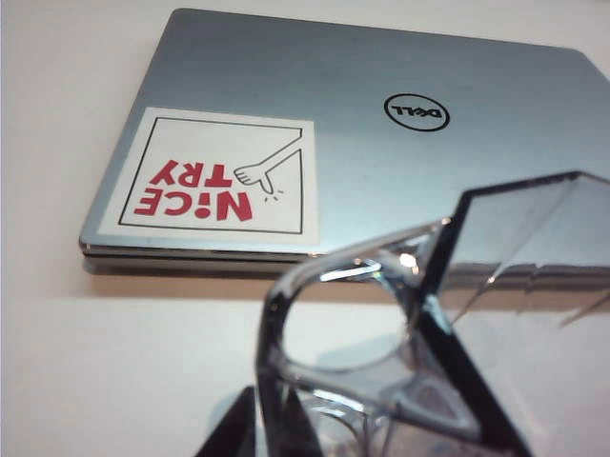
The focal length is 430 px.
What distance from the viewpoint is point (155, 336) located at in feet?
0.554

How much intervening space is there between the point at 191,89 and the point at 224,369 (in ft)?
0.530

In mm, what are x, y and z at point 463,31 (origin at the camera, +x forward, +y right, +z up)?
(407, 141, 185)

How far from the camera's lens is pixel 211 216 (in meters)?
0.187

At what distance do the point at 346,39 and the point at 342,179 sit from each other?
153mm

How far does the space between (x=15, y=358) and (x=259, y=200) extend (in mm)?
110

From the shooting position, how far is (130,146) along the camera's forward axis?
0.688 feet

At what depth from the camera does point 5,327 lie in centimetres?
16.4

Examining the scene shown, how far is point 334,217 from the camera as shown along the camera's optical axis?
0.195 meters

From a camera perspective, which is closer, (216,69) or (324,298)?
(324,298)

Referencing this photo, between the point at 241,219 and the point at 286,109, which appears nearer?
the point at 241,219

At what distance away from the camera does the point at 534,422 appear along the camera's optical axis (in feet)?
0.523

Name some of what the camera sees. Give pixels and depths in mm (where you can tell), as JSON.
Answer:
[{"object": "cup", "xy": [515, 313]}, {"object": "closed silver laptop", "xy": [382, 171], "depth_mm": 220}, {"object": "white-and-red sticker", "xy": [215, 177], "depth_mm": 203}]

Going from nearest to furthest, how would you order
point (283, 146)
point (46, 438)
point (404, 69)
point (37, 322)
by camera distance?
point (46, 438) → point (37, 322) → point (283, 146) → point (404, 69)

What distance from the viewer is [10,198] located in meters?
0.206

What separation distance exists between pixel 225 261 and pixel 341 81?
15.3 cm

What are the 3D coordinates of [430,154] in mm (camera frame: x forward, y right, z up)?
(235, 63, 41)

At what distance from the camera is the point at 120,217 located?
0.180 metres
